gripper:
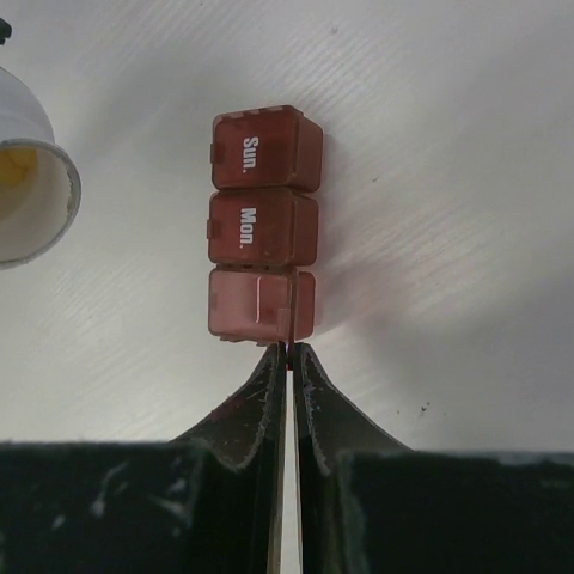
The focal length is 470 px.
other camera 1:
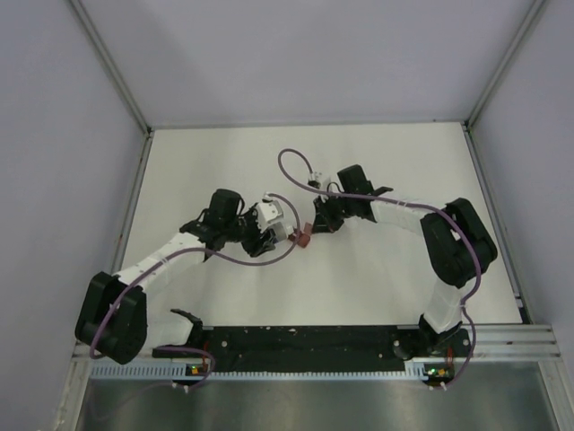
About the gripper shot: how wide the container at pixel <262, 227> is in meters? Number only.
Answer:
0.028
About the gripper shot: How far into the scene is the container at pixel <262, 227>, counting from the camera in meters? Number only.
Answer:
0.167
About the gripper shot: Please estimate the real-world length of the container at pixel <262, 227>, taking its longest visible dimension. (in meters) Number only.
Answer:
0.041
